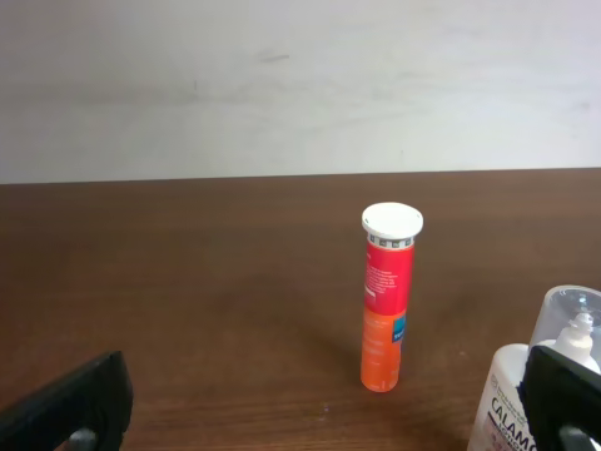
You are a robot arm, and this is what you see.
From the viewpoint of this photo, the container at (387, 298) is 0.246 m away.
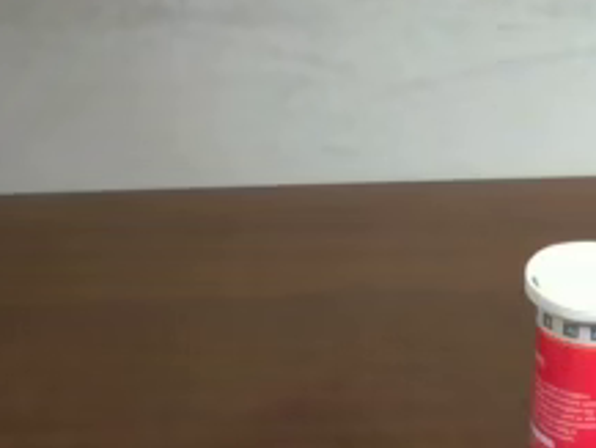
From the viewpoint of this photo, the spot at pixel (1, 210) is 0.658 m away.
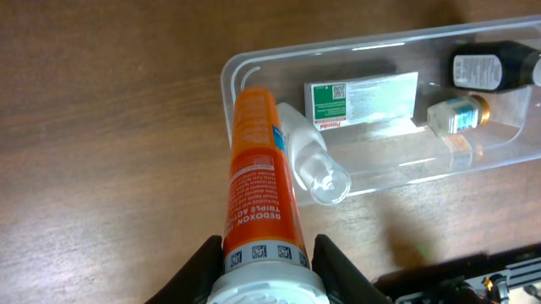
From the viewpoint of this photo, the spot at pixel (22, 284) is 0.334 m away.
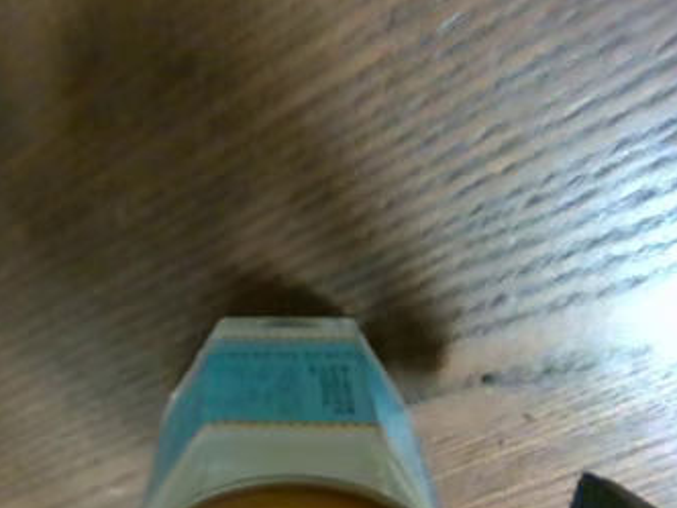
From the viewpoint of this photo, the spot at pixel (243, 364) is 0.099 m away.
